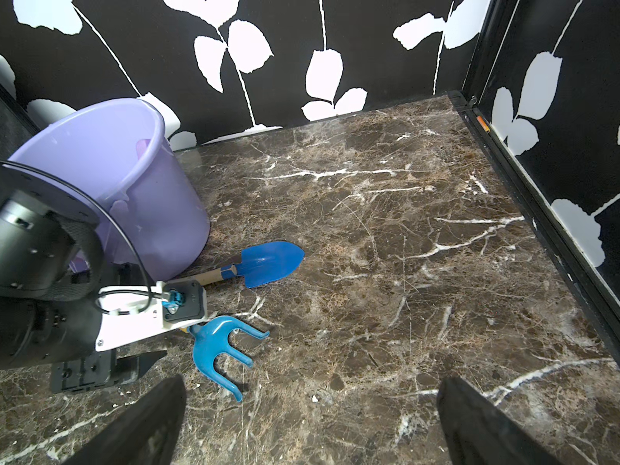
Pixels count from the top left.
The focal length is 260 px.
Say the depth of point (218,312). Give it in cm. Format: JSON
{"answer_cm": 36.9}
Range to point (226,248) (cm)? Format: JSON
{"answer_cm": 42.5}
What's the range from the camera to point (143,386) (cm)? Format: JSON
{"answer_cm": 33.2}
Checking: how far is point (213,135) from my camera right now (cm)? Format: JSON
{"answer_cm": 60.6}
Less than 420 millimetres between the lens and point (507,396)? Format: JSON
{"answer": true}
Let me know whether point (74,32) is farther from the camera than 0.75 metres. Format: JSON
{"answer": false}
